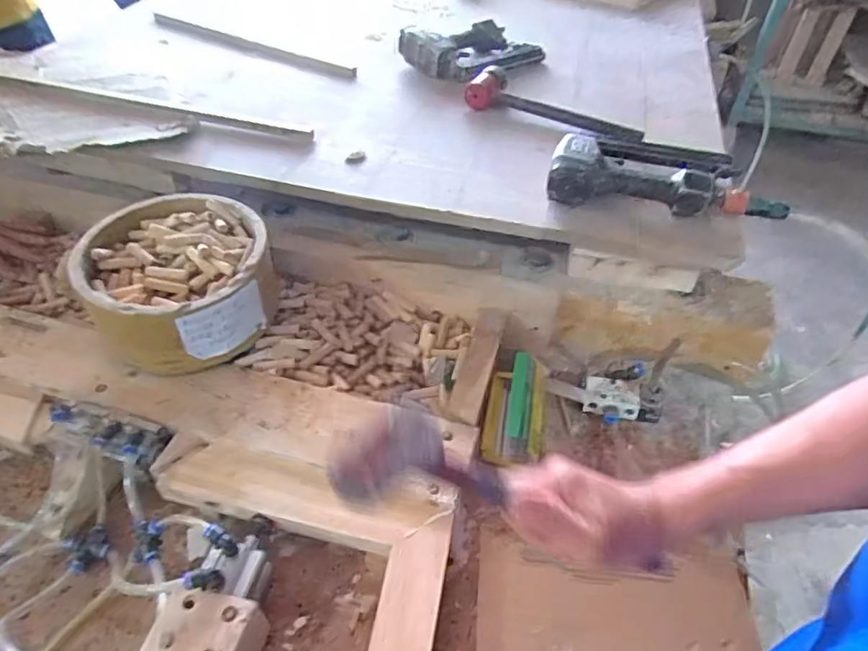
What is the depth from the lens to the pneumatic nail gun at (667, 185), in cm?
75.2
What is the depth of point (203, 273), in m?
0.652
